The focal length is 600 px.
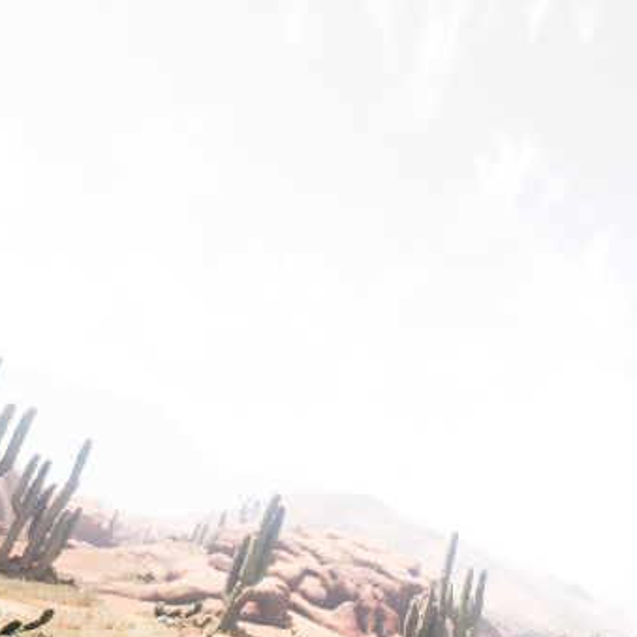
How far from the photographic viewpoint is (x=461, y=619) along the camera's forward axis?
14818 millimetres

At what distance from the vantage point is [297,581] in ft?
85.8

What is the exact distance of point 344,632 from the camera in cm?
2391

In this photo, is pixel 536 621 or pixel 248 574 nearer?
pixel 248 574

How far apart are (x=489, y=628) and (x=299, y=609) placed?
25.2 meters

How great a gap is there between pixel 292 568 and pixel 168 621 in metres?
15.9

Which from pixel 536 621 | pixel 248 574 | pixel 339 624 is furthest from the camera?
pixel 536 621

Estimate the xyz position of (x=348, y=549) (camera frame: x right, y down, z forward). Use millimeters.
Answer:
(1775, 11663, 29111)

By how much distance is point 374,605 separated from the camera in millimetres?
24988

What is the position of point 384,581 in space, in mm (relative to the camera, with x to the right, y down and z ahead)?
(3214, 12166, 26361)

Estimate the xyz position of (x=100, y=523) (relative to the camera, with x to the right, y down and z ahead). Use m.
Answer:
(-15.36, 15.69, 47.36)

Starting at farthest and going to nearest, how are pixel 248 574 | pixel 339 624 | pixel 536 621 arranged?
pixel 536 621 → pixel 339 624 → pixel 248 574

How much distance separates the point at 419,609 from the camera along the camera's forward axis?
616 inches

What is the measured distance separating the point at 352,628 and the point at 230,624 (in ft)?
37.5

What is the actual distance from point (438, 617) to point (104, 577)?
47.3 feet

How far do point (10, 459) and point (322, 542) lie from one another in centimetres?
1659

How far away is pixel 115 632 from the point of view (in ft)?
35.0

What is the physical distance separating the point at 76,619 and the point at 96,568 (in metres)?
17.8

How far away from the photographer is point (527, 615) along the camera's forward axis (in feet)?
226

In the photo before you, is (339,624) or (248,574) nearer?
(248,574)

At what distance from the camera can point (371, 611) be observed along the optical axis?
24865 millimetres

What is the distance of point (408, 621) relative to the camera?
1504cm
